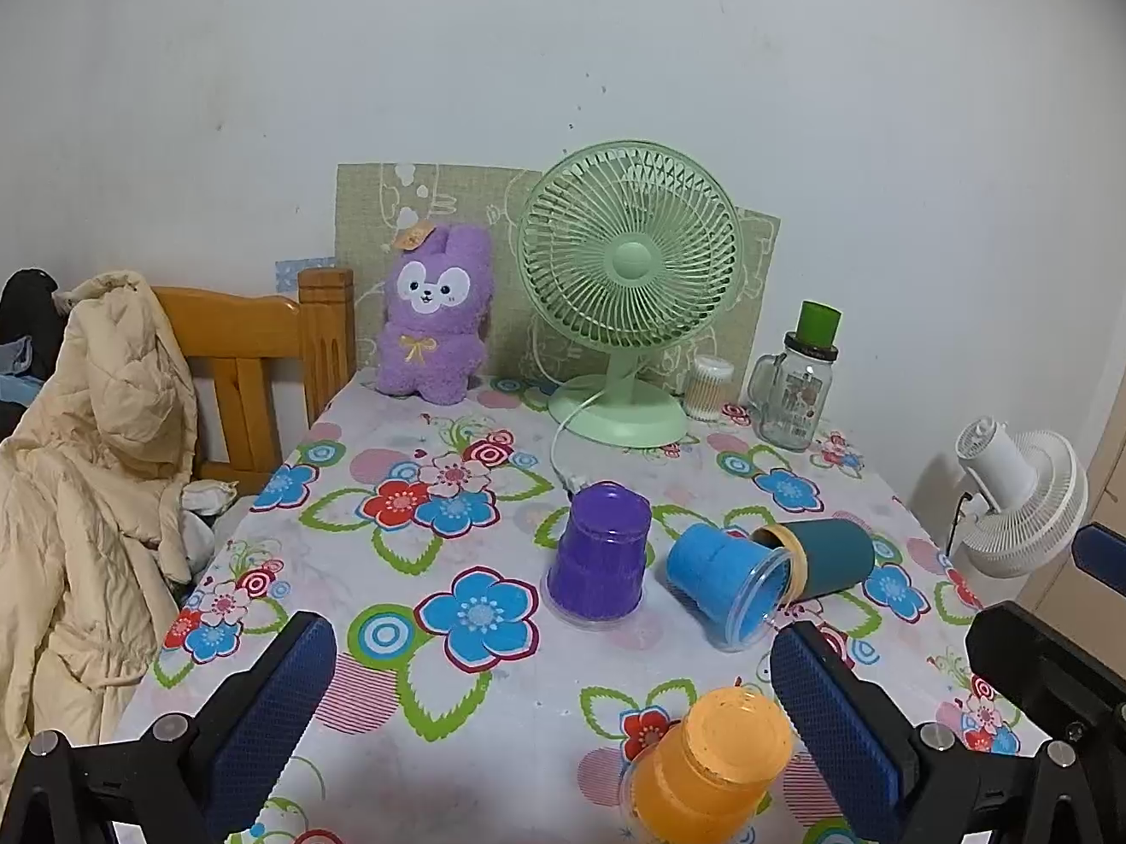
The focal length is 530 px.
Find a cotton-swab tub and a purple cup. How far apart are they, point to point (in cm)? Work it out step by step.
Cotton-swab tub: pixel (708, 387), depth ≈ 66.2 cm
Purple cup: pixel (600, 553), depth ≈ 32.8 cm
Offset across the image ≈ 23.7 cm
Depth offset = 66.2 - 32.8 = 33.4 cm
Total distance = sqrt(offset across the image^2 + depth offset^2) = sqrt(23.7^2 + 33.4^2) = 41.0 cm
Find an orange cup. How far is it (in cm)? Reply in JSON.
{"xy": [711, 771], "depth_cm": 18.4}
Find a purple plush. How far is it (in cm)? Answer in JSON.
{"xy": [437, 314], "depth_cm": 58.9}
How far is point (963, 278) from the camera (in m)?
0.637
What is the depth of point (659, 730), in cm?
28.3
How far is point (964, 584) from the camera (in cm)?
42.0
